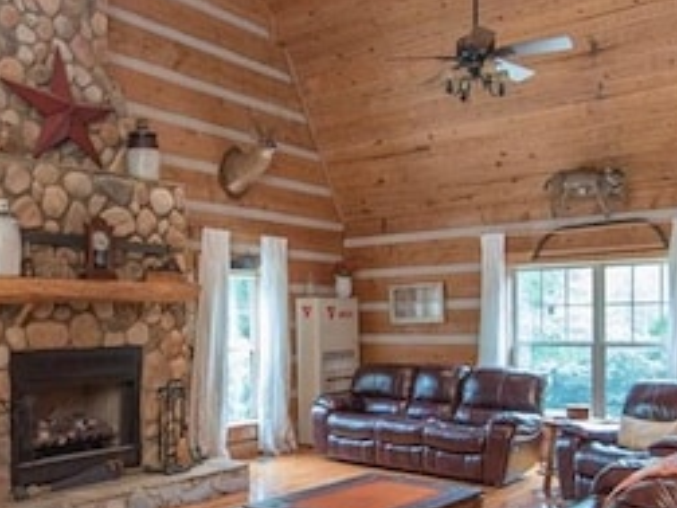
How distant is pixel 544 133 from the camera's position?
743 cm

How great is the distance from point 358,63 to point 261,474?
13.1ft

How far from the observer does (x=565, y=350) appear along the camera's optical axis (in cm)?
808

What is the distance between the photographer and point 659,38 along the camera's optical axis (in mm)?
6354

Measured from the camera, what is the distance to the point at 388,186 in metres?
8.62

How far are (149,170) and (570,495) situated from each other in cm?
414

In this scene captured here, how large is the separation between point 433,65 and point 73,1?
3.21 m

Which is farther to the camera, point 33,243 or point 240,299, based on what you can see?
point 240,299

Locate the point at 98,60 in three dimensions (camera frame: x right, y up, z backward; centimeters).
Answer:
(-187, 148, -593)

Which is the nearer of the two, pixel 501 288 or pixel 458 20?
pixel 458 20

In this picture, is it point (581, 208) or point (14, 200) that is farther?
point (581, 208)

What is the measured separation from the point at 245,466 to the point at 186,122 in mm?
3126

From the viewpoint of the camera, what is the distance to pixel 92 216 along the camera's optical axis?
18.5 ft

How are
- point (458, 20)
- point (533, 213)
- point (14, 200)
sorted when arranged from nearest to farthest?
1. point (14, 200)
2. point (458, 20)
3. point (533, 213)

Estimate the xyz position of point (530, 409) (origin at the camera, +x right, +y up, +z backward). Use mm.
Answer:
(1700, -1420, -7095)

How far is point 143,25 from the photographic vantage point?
6.68 m

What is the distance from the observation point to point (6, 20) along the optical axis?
5387 mm

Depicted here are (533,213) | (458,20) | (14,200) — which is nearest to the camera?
(14,200)

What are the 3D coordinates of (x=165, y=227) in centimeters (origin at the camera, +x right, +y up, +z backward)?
(-141, 21, -617)

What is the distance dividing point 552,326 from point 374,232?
2227 millimetres

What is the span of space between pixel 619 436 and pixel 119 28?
5.16 meters

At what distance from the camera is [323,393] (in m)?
8.38

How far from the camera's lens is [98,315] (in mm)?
5683
